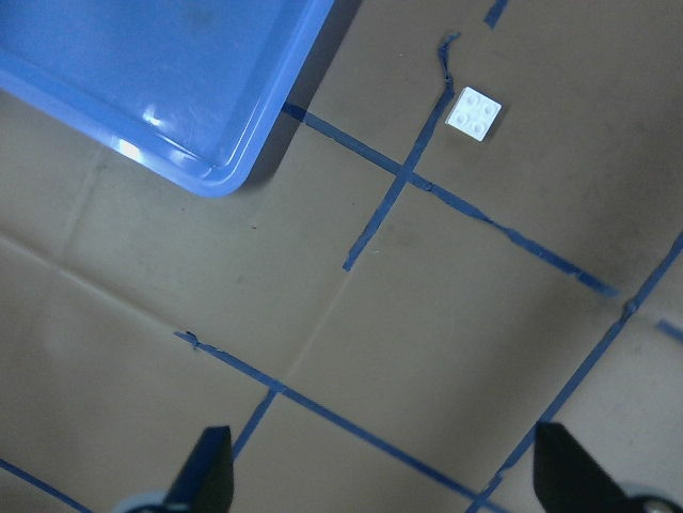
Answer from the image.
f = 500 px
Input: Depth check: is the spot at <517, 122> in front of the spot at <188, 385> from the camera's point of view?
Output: Yes.
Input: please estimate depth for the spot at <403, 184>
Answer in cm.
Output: 43.2 cm.
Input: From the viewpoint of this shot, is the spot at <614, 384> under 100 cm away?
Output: Yes.
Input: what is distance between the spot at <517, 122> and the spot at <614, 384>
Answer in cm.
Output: 25.8 cm.
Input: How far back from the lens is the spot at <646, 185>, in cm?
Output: 41.7 cm.
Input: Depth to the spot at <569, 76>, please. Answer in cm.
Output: 40.1 cm.
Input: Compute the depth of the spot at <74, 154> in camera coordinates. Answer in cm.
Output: 45.0 cm.
